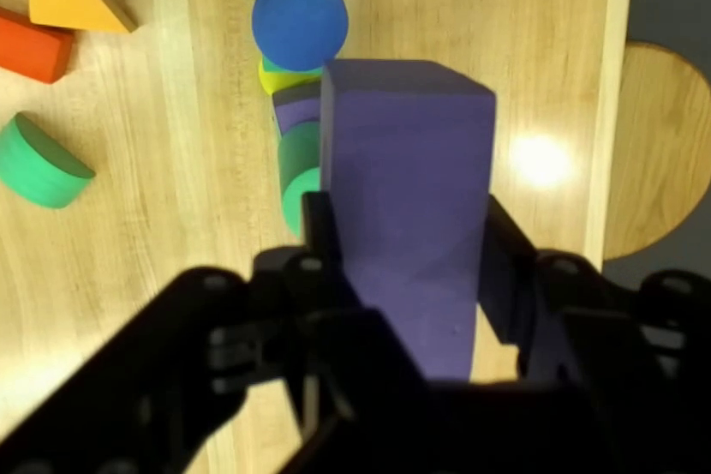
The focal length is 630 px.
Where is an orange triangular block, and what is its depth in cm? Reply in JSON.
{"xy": [70, 1], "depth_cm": 45.6}
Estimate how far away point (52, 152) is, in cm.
50.4
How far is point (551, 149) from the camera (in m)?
0.571
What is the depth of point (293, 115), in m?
0.337
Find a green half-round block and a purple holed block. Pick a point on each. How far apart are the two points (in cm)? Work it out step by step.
Green half-round block: at (39, 170), depth ≈ 48.7 cm
Purple holed block: at (405, 112), depth ≈ 14.9 cm
Gap across the image ≈ 22.1 cm
Depth gap = 48.7 − 14.9 = 33.8 cm
Total distance = √(gap across the image² + depth gap²) = √(22.1² + 33.8²) = 40.4 cm
